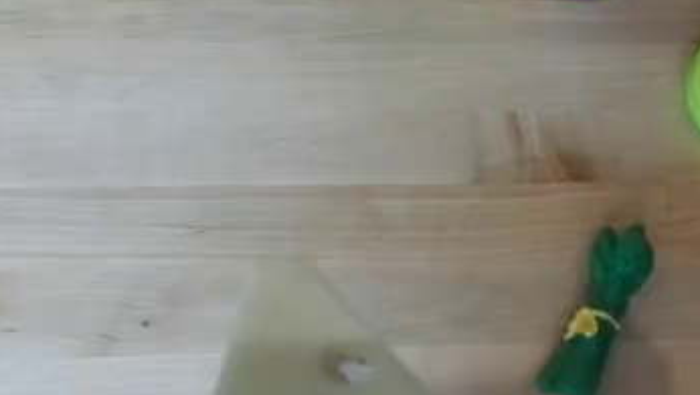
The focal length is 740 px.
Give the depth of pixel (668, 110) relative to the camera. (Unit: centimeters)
44.0 centimeters
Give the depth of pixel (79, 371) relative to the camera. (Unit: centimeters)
39.8 centimeters
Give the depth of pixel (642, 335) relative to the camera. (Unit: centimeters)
39.2 centimeters
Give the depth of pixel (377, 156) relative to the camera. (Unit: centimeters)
43.4 centimeters
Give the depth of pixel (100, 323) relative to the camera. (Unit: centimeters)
40.6 centimeters
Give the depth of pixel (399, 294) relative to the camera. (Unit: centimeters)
40.5 centimeters
